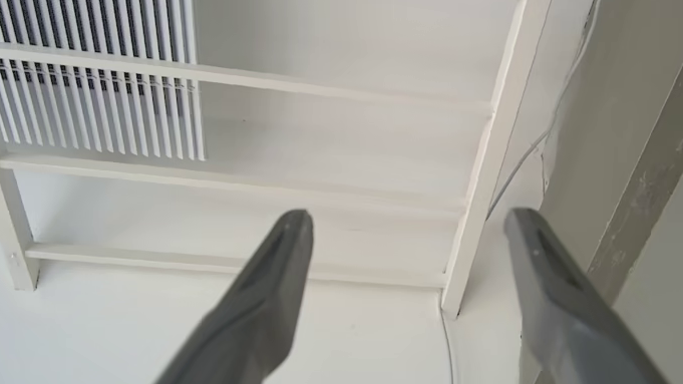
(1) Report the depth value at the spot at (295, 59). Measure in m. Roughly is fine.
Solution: 1.00 metres
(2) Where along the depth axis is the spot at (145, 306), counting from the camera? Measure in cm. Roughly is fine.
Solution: 101 centimetres
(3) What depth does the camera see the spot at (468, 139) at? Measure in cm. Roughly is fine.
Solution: 104 centimetres
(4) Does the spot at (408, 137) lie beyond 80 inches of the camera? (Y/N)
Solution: N
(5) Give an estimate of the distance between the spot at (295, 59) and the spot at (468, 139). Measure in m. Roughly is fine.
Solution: 0.40 metres
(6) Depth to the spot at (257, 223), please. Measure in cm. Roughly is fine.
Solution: 103 centimetres
